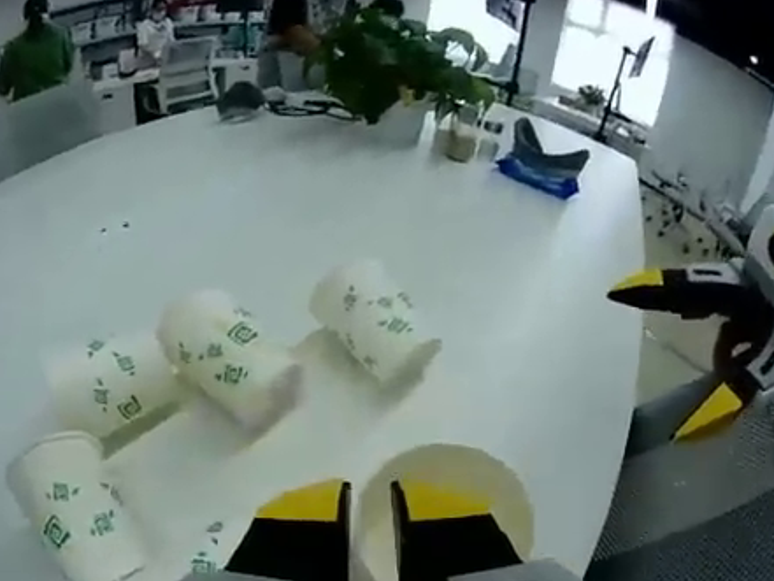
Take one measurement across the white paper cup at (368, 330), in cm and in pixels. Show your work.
Physical span ~ 5.8 cm
Edges: (347, 350), (407, 293)
Apparent span = sqrt((407 - 347)**2 + (350 - 293)**2) = 83 px
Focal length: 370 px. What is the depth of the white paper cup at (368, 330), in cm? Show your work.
Distance = focal length * physical span / apparent span = 370 * 5.8 / 83 = 25.9 cm
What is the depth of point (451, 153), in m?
0.71
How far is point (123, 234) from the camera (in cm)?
39.1
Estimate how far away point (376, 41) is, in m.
0.54
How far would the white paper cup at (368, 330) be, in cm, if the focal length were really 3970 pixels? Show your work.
Distance = focal length * physical span / apparent span = 3970 * 5.8 / 83 = 277.4 cm
